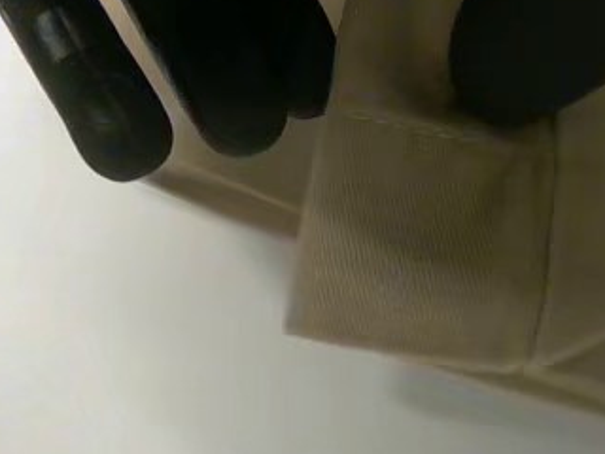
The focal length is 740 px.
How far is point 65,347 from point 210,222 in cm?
6.5

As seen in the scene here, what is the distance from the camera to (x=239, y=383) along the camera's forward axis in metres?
0.194

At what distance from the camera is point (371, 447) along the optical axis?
0.554 ft

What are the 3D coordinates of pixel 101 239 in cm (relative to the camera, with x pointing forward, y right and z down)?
(24.0, -6.4, 0.4)

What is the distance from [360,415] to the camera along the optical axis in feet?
0.566

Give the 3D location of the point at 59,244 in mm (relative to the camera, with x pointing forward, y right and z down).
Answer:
(251, -81, 6)

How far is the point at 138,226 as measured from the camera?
0.762 feet

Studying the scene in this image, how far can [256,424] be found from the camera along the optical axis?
0.617ft

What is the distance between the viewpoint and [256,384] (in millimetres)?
191

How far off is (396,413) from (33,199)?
161 mm

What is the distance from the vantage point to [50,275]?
0.821ft

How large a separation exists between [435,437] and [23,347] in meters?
0.148

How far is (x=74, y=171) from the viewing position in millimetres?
258

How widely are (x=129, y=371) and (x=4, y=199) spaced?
0.099 metres

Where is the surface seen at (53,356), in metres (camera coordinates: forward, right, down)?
(0.238, -0.078, 0.040)

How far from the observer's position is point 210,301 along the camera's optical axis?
0.207 m
